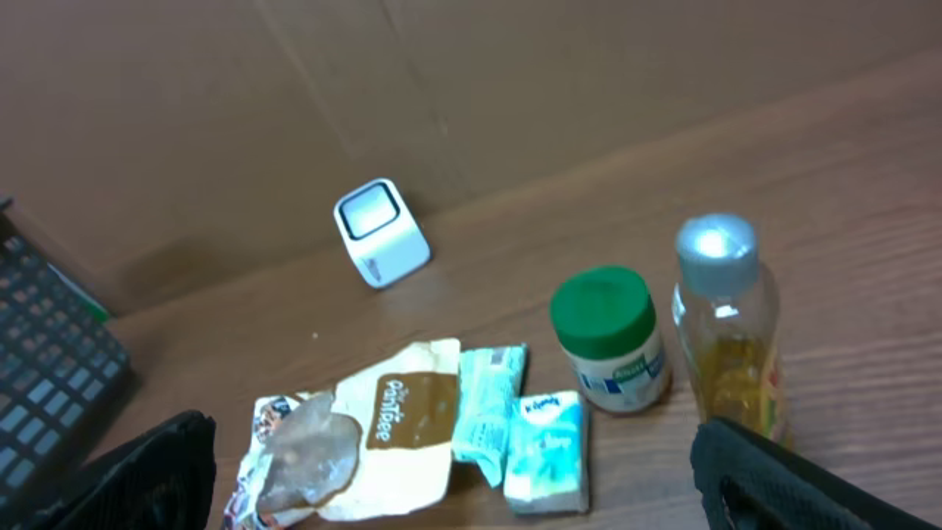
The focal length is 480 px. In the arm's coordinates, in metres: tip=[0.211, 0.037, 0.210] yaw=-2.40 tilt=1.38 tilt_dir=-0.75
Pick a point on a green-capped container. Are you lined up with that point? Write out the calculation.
Green-capped container: pixel (604, 315)
Where the gripper would land if lowered vertically: below the picture
Offset right in the picture ≈ 0.031 m
Offset up in the picture ≈ 0.166 m
Picture right, in the arm's axes = (cos(yaw), sin(yaw)) = (cos(-2.40), sin(-2.40)) = (-0.737, -0.675)
Picture up, in the arm's axes = (-sin(yaw), cos(yaw)) = (0.675, -0.737)
Move = offset right · picture right + offset up · picture up = 0.031 · (-0.737, -0.675) + 0.166 · (0.675, -0.737) = (0.089, -0.143) m
Goal = tip + move = (0.211, 0.037) + (0.089, -0.143) = (0.300, -0.106) m
Length of the move = √(0.089² + (-0.143)²) = 0.168 m
Lined up (within 0.02 m)? 0.168 ≥ 0.02, so no
